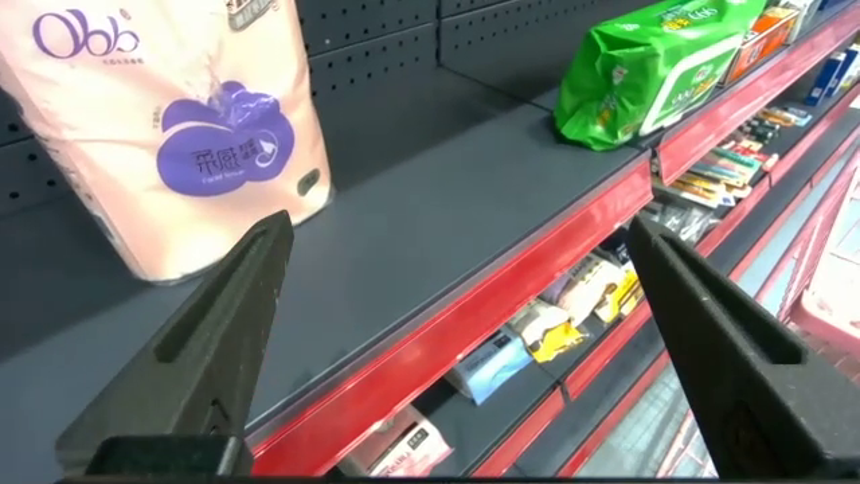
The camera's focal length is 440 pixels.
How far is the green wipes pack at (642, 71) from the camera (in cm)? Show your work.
Physical size: about 18.7 cm
Edges: (556, 106), (750, 28)
Size in the image = sqrt((750 - 556)^2 + (106 - 28)^2) = 209 px
Depth = focal length * physical size / size in the image = 440 * 18.7 / 209 = 39.4 cm
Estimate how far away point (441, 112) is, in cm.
49.4
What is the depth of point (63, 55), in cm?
21.2
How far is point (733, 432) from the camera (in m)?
0.08
